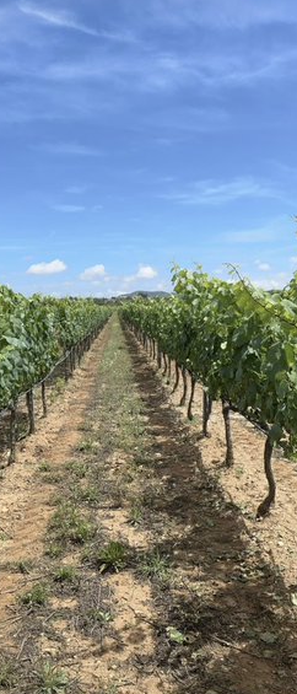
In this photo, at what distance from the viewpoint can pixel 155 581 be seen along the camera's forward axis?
7.42 meters

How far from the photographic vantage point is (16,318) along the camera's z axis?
487 inches

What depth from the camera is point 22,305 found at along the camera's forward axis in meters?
14.4

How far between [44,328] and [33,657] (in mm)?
9757

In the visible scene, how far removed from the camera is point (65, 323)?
819 inches

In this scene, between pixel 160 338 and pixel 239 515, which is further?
pixel 160 338

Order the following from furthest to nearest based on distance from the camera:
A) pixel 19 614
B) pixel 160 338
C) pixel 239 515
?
pixel 160 338
pixel 239 515
pixel 19 614

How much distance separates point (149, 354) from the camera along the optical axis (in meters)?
34.9

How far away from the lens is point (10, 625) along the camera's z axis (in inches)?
255

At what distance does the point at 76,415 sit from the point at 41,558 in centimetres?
893

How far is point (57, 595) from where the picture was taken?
7.07m

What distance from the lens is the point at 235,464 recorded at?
11.6 metres

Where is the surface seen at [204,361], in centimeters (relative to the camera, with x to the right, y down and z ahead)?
(105, 29, 1210)

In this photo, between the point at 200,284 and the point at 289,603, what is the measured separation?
28.9 ft

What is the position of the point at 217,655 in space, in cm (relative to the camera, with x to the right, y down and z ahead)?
(64, 290, 606)

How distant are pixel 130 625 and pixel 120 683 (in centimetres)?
91

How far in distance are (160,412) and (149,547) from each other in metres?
9.13

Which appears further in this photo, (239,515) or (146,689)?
(239,515)

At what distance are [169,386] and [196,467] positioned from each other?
1052cm

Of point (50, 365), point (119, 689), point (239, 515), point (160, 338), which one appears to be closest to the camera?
point (119, 689)

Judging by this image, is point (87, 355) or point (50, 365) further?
point (87, 355)

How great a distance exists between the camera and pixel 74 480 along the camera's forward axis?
10876 millimetres

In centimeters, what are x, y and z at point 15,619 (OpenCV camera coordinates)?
(-140, 285, 657)
